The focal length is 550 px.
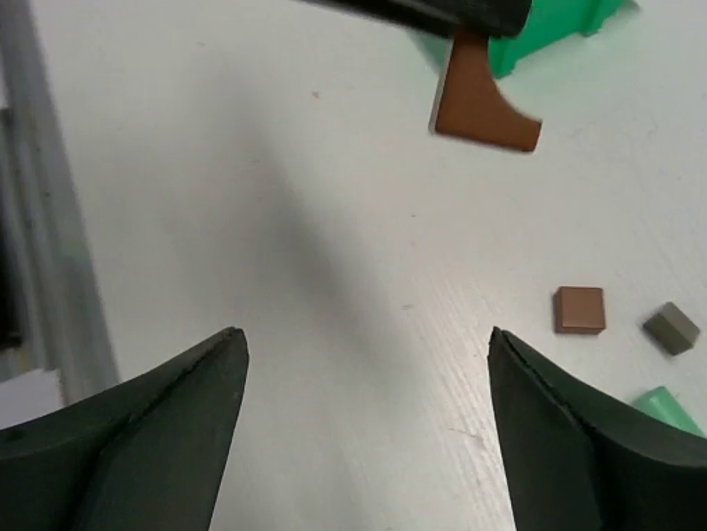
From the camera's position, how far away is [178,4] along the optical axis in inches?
20.27

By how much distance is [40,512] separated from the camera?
65 millimetres

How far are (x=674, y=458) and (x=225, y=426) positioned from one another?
10.1cm

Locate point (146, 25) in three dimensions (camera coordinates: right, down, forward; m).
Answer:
(-0.187, -0.217, 0.509)

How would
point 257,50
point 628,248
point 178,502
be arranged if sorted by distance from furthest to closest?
1. point 257,50
2. point 628,248
3. point 178,502

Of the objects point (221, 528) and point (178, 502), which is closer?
point (178, 502)

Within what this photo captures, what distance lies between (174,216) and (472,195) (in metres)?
0.230

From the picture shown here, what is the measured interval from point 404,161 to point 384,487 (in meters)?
0.239

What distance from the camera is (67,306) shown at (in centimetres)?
41.3

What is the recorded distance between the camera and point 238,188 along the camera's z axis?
1.421 ft

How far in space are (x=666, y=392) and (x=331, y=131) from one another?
1.011 ft

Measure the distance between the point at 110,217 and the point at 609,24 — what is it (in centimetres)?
44.6

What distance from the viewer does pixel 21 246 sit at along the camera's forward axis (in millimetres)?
433

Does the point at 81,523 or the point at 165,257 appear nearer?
the point at 81,523

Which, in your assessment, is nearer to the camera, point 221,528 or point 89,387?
point 221,528

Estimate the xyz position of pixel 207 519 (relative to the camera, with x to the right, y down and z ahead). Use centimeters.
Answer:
(-3.3, 5.7, 12.3)

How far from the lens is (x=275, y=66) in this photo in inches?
18.78

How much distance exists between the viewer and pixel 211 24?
19.75 inches

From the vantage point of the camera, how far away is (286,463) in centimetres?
35.0

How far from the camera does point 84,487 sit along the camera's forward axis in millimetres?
74

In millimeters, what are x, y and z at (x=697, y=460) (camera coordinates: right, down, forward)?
(41, 23, 60)

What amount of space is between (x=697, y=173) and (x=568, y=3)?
165 millimetres

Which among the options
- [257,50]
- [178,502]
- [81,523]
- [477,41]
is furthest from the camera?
[257,50]
